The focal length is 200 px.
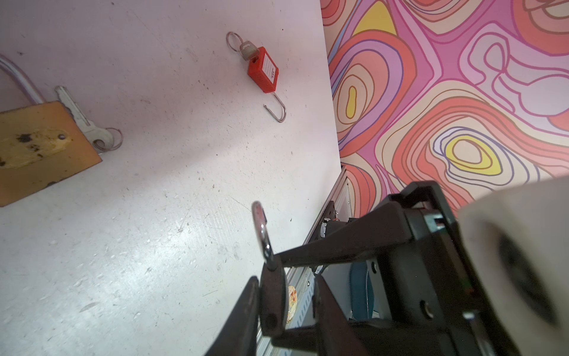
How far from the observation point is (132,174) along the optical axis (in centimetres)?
16.4

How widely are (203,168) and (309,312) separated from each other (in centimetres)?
40.3

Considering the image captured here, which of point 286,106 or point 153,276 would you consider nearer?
point 153,276

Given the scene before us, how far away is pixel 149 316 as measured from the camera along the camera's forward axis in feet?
0.572

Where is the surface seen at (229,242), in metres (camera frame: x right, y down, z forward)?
(-0.072, 0.080, 0.255)

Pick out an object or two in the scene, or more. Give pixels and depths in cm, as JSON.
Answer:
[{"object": "table", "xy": [123, 246], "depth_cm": 15.8}]

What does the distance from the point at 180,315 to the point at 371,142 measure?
0.670 metres

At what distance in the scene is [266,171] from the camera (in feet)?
1.067

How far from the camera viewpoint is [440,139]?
589 mm

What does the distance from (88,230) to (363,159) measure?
28.43 inches

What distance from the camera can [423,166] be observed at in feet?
2.104

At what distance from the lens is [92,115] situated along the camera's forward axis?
143 mm

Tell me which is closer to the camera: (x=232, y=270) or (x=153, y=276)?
(x=153, y=276)

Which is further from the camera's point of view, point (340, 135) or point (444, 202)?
point (340, 135)

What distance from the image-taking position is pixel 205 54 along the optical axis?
22.5 centimetres

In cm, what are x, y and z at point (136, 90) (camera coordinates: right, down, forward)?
(-12.5, -6.6, 16.7)

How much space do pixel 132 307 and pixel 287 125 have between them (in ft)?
1.050

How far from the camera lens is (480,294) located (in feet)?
0.293
